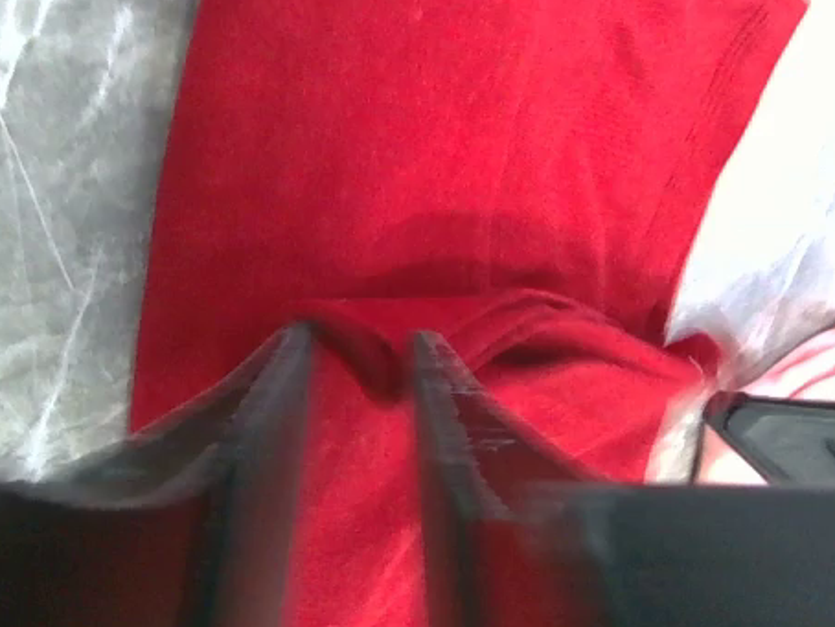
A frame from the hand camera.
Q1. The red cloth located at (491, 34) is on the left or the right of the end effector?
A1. right

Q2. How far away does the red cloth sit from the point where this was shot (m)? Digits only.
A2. 0.203

